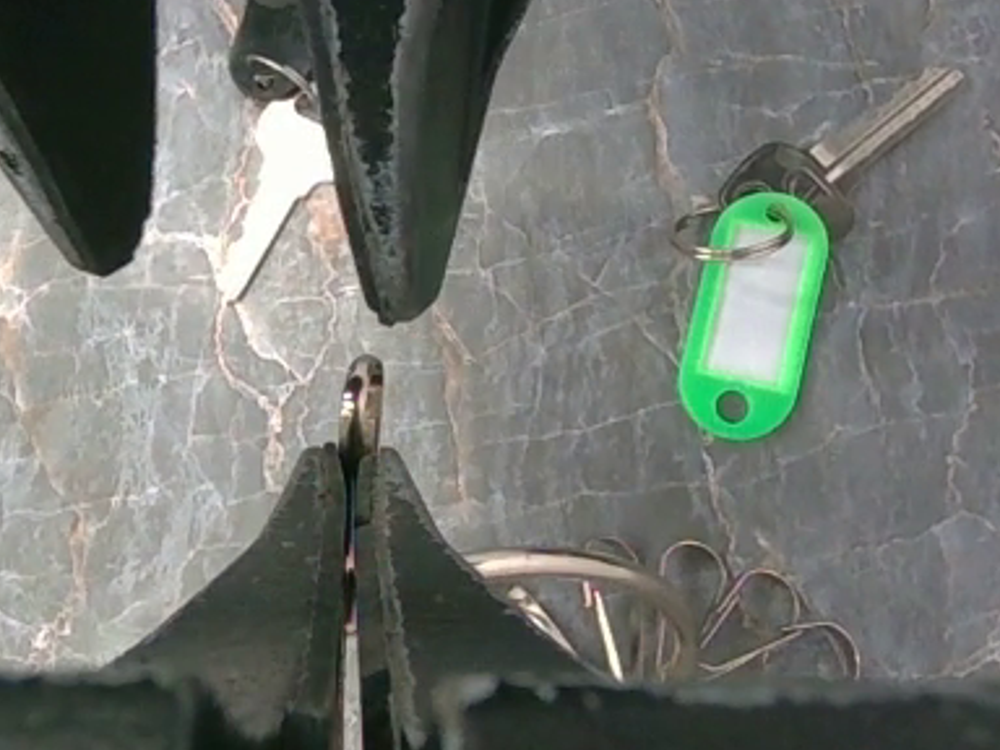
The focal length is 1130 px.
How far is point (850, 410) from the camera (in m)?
0.211
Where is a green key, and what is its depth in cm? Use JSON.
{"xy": [740, 371], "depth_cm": 21.4}
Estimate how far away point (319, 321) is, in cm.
24.1
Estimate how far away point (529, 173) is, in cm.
23.7
